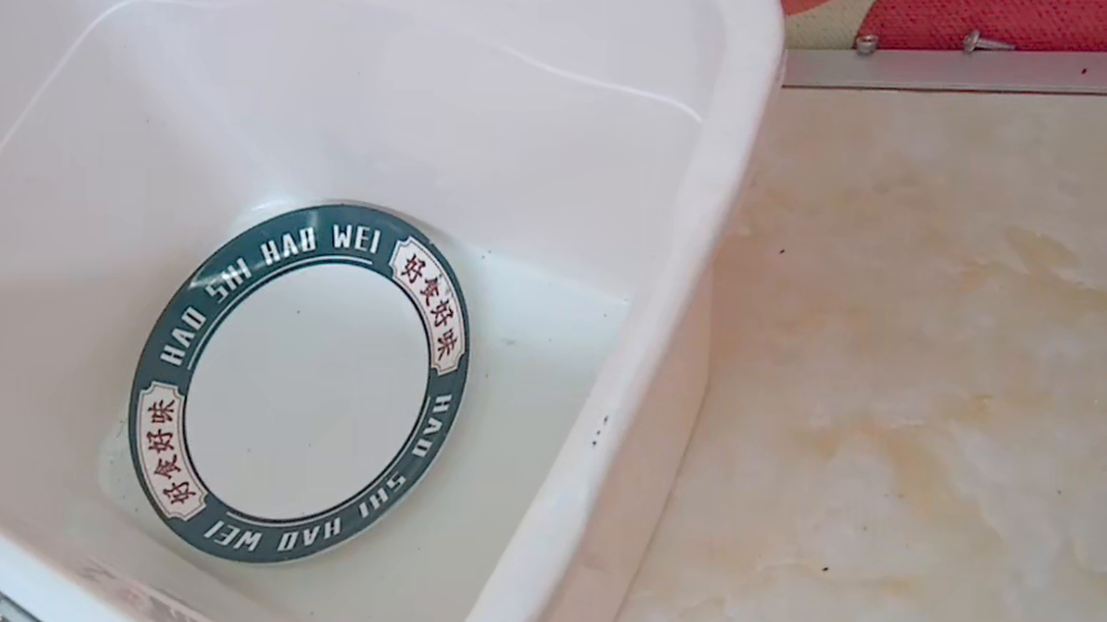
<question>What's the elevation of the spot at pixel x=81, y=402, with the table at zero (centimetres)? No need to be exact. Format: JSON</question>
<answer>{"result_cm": 3}</answer>
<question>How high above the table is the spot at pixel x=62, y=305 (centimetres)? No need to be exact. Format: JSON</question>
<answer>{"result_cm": 6}</answer>
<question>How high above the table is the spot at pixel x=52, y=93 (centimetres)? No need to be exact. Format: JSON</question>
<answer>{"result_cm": 12}</answer>
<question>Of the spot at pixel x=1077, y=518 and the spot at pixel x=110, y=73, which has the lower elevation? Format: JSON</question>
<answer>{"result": "spot at pixel x=1077, y=518"}</answer>
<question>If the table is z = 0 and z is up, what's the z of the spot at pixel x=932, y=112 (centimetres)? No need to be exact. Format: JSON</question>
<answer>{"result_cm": 0}</answer>
